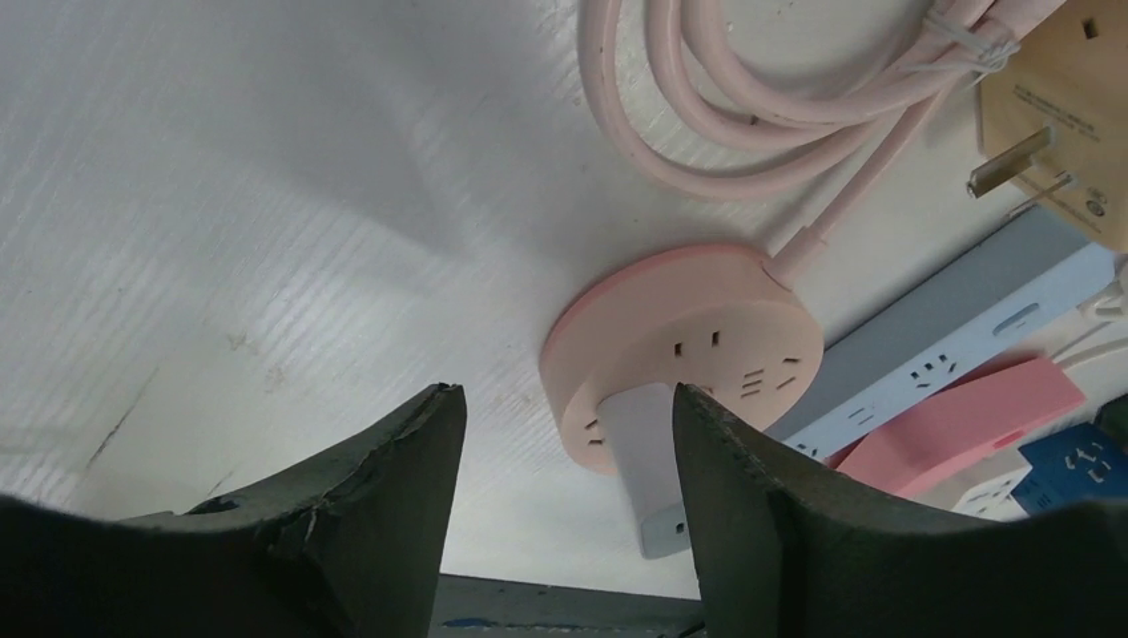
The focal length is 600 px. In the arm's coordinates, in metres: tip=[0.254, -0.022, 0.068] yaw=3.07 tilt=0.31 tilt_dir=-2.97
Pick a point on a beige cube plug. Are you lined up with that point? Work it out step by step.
Beige cube plug: at (1059, 89)
Spot straight below the gripper: (521, 253)
Gap right in the picture: about 0.143 m
Gap up in the picture: about 0.041 m
Picture right, in the arm's axes = (cos(yaw), sin(yaw)) = (cos(3.07), sin(3.07)) = (-0.997, 0.072)
Picture up, in the arm's axes = (-sin(yaw), cos(yaw)) = (-0.072, -0.997)
Move = gap right * picture right + gap up * picture up = 0.143 * (-0.997, 0.072) + 0.041 * (-0.072, -0.997) = (-0.146, -0.031) m
Target = tip + move = (0.254, -0.022) + (-0.146, -0.031) = (0.108, -0.053) m
Length of the move = sqrt((-0.146)^2 + (-0.031)^2) = 0.149 m
Lined up (within 0.02 m)? 0.149 >= 0.02, so no
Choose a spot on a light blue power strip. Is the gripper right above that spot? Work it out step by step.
Light blue power strip: at (1035, 269)
Spot straight below the gripper: (521, 253)
Gap right in the picture: about 0.190 m
Gap up in the picture: about -0.035 m
Picture right, in the arm's axes = (cos(yaw), sin(yaw)) = (cos(3.07), sin(3.07)) = (-0.997, 0.072)
Picture up, in the arm's axes = (-sin(yaw), cos(yaw)) = (-0.072, -0.997)
Move = gap right * picture right + gap up * picture up = 0.190 * (-0.997, 0.072) + (-0.035) * (-0.072, -0.997) = (-0.187, 0.049) m
Target = tip + move = (0.254, -0.022) + (-0.187, 0.049) = (0.067, 0.027) m
Length of the move = sqrt((-0.187)^2 + 0.049^2) = 0.193 m
Lined up (within 0.02 m)? 0.193 >= 0.02, so no
